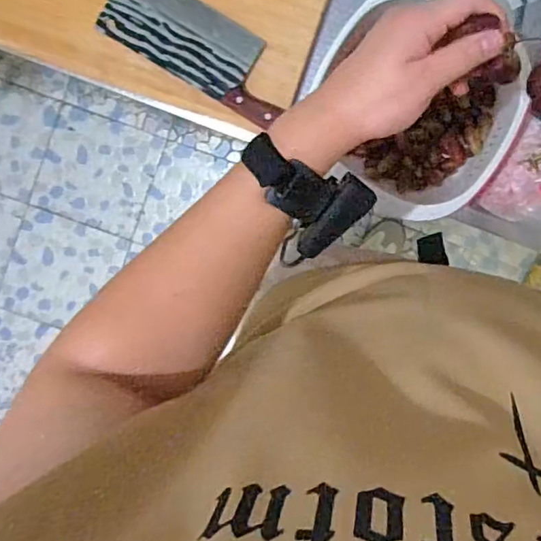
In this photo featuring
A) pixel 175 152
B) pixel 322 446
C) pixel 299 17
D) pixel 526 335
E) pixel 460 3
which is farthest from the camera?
pixel 175 152

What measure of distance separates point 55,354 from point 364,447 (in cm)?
21.0

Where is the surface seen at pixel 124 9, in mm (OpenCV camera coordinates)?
(-186, -336, 699)

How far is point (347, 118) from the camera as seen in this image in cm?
36.4

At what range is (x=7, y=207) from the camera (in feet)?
5.360

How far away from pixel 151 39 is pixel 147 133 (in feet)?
2.890

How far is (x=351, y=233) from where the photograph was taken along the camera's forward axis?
1.492 m

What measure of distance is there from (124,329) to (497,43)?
0.309 metres

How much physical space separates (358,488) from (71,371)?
0.208 meters

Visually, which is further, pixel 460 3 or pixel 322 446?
pixel 460 3

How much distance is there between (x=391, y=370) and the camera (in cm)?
29.0

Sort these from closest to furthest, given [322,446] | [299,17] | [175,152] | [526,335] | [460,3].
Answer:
[322,446] < [526,335] < [460,3] < [299,17] < [175,152]

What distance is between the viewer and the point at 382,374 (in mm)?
286

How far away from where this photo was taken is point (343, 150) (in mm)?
371

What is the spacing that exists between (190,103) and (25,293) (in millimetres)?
1142

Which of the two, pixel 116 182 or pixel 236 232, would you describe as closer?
pixel 236 232

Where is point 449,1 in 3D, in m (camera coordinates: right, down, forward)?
(0.123, -0.185, 0.346)

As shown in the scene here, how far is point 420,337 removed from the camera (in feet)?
1.030

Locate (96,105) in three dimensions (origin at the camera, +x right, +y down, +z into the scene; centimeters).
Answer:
(-48.5, -47.2, 157.6)

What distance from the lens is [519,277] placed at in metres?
1.476

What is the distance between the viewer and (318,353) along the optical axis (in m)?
0.326

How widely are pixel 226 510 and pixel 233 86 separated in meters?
0.563

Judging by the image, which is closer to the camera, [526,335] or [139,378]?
[526,335]
